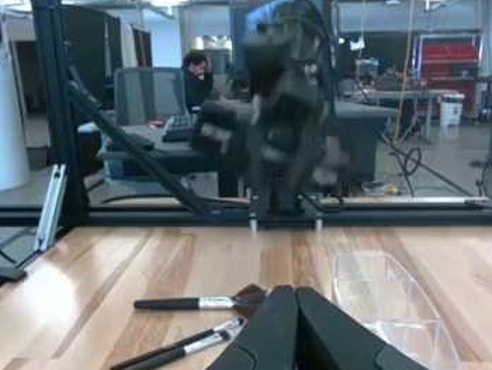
Which way should the end effector shift to line up with the container near (381, 297), left or right?
Answer:
Right
Which direction along each gripper axis, and how far, to get the fingertips on the dark-handled brush near (146, 355)?
Answer:
Left by 103 mm, down by 195 mm and forward by 240 mm
Tool tip moves 500 mm along its heading. Still short of the container near (381, 297) afterwards? (Y/N)
Answer:
N
